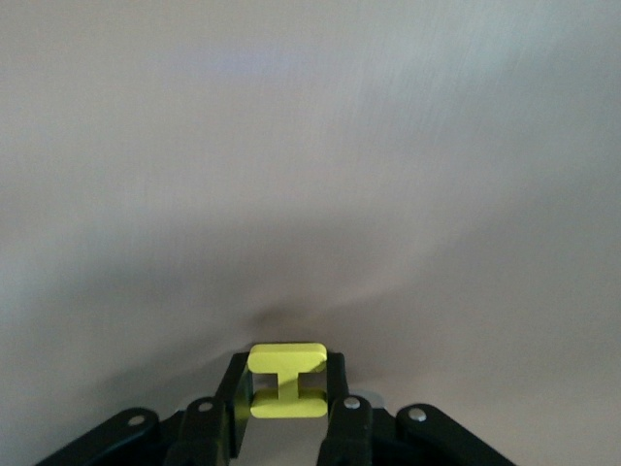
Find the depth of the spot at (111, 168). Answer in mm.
155mm
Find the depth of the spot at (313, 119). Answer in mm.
149mm
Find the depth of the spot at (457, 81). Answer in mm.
145mm
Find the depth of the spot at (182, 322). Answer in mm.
166mm
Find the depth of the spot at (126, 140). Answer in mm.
153mm
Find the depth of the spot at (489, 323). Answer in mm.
161mm
